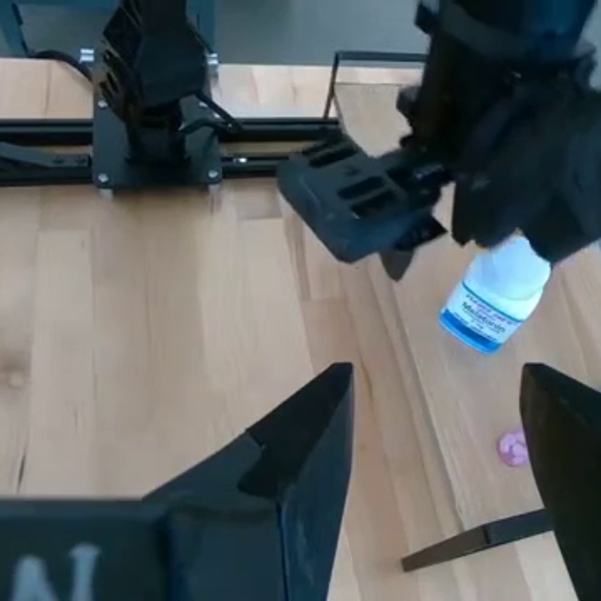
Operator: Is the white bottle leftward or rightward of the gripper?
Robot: Pretty sure it's right.
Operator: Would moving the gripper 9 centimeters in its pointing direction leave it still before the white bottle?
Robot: yep
